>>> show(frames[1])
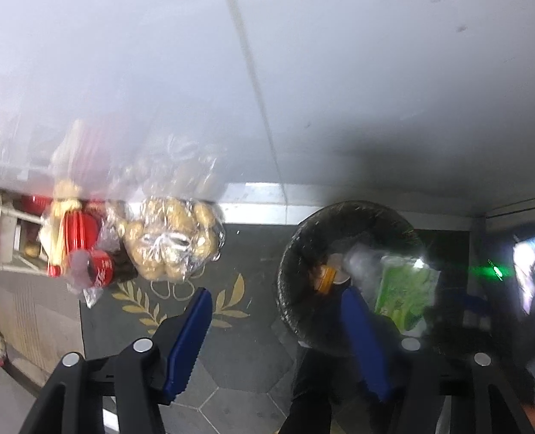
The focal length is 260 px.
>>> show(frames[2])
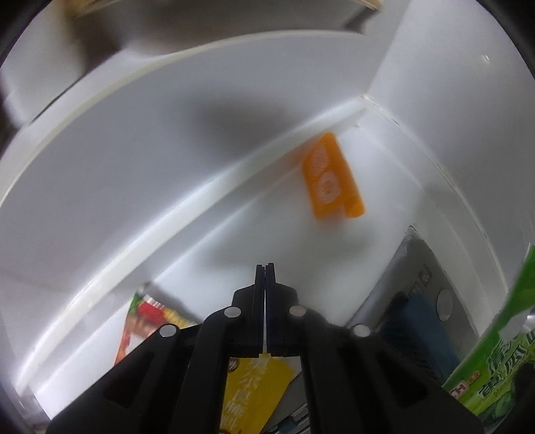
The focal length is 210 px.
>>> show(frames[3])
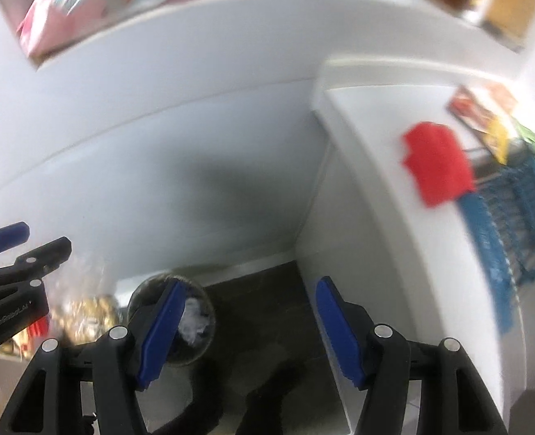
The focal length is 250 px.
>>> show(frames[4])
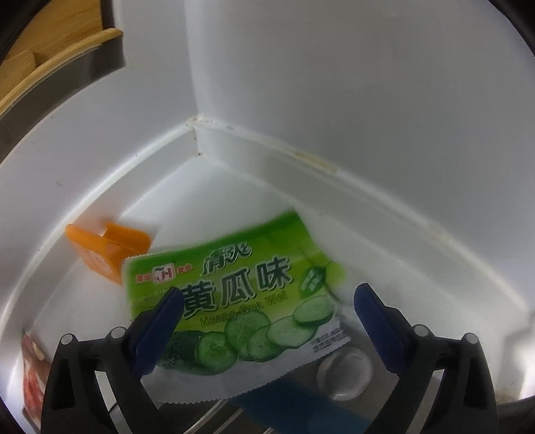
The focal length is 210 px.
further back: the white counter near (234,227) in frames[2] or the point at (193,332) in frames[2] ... white counter near (234,227) in frames[2]
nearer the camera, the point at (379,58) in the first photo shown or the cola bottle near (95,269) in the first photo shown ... point at (379,58) in the first photo shown
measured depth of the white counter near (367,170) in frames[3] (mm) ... 249
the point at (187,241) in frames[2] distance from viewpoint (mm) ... 151
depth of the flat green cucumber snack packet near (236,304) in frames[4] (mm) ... 122
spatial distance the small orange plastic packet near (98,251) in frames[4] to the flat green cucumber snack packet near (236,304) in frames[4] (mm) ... 115
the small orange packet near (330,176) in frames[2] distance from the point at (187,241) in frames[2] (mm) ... 126
